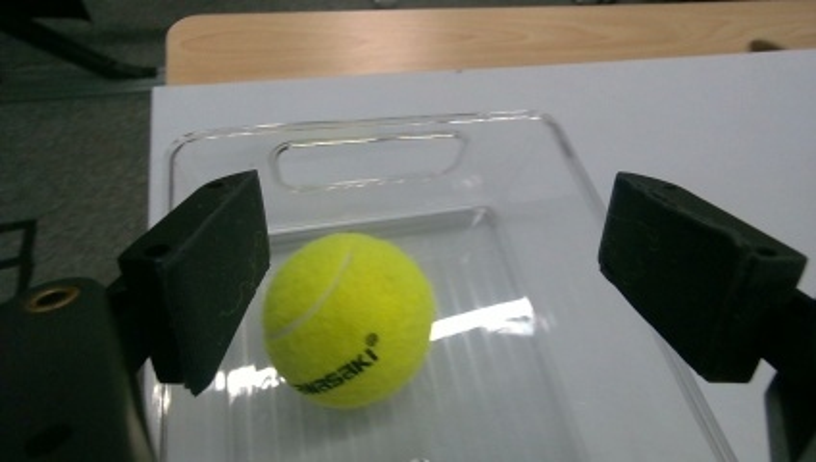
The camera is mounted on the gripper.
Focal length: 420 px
Prompt: Does the tennis ball fit in 0.1 m of space side to side? (yes/no)
Response: yes

Prompt: How far away from the viewer does the tennis ball sit? Use metres. No need to be exact. Number only.
Response: 0.13

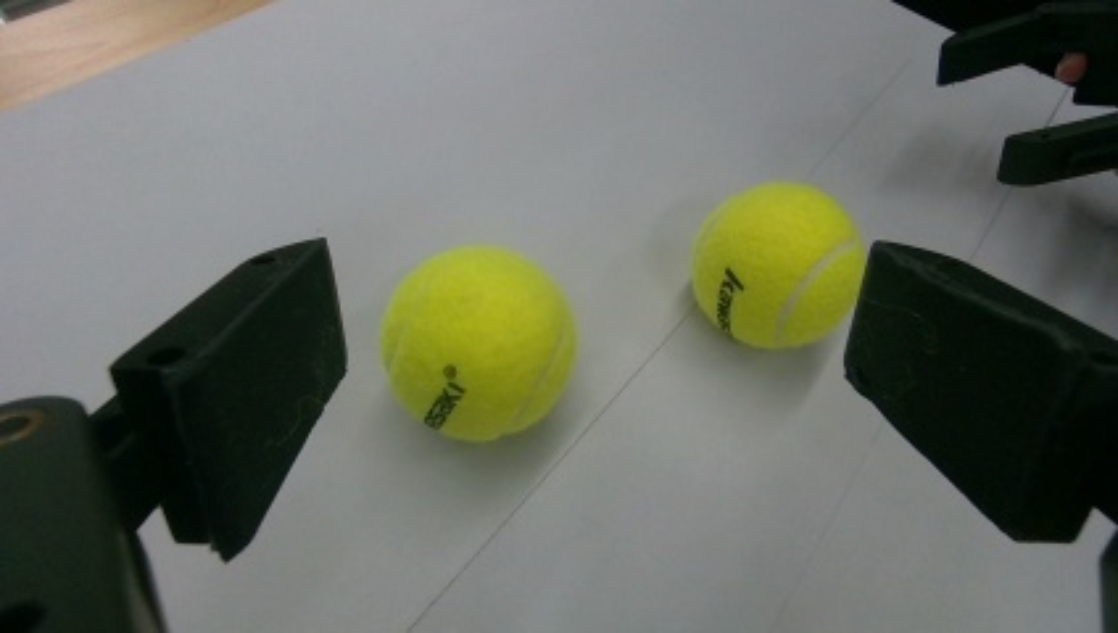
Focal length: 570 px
Prompt: How far away from the viewer does the tennis ball at pixel 478,336 sit? Use metres. No need to be exact. Number only.
Response: 0.17

